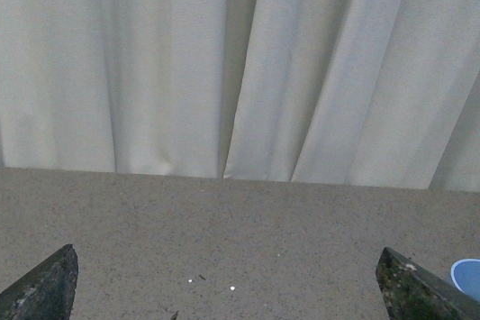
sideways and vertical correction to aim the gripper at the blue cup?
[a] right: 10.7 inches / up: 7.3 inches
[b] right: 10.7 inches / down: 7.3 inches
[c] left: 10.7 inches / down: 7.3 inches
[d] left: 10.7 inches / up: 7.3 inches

[b]

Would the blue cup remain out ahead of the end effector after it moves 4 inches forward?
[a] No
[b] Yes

[b]

